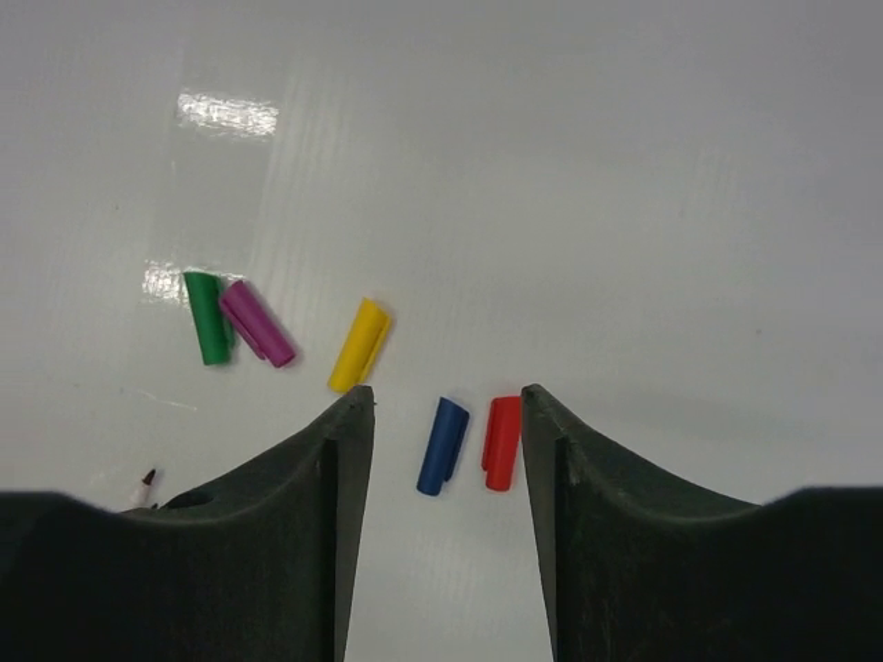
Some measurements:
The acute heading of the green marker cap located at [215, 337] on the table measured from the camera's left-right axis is 77 degrees.
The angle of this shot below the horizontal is 86 degrees.
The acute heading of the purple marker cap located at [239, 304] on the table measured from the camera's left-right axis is 53 degrees.
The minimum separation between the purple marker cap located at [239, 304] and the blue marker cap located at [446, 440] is 6.6 centimetres.
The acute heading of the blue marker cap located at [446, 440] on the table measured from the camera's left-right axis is 75 degrees.
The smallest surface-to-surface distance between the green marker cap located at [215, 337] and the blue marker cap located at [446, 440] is 9.4 centimetres.
